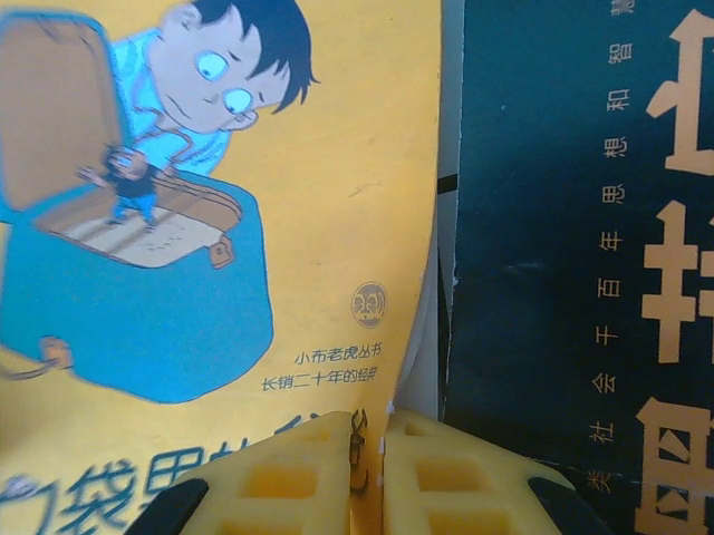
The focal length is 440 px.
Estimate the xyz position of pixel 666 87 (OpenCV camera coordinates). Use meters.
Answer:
(0.059, -0.035, 0.083)

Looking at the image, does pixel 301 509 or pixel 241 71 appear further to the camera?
pixel 241 71

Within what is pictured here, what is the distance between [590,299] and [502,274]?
0.058 feet

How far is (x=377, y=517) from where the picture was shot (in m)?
0.078

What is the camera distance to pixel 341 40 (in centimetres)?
10.5

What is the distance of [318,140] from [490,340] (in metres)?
0.060

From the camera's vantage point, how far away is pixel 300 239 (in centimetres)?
10.4

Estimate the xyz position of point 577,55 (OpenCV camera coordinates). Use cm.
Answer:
(4.6, -4.5, 9.1)

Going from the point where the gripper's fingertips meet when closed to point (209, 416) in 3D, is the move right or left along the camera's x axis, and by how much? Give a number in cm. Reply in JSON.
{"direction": "left", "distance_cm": 3.7}

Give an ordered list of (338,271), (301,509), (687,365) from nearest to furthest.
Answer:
(301,509) → (687,365) → (338,271)

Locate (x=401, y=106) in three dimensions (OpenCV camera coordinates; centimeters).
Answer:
(1.0, -3.8, 10.2)

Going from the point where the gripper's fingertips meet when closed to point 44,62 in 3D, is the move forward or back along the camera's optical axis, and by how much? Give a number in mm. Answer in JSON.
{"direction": "forward", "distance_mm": 20}

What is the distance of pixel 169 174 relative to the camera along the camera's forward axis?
111mm

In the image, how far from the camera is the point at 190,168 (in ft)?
0.362

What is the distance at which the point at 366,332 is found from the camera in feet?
0.325

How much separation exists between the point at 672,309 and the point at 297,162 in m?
0.083

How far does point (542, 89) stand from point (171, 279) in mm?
97

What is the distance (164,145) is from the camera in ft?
0.366

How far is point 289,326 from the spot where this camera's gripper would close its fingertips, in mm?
30

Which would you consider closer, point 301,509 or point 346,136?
point 301,509

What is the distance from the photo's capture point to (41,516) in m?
0.107

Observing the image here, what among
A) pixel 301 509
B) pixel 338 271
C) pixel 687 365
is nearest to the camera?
pixel 301 509

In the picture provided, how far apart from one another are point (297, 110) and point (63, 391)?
3.51 inches

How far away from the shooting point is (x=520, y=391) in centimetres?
9.1

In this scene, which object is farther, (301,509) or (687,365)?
(687,365)

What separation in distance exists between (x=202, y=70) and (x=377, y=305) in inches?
2.93

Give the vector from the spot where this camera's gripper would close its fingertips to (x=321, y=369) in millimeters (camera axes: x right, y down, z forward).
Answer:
(-10, -12, 8)
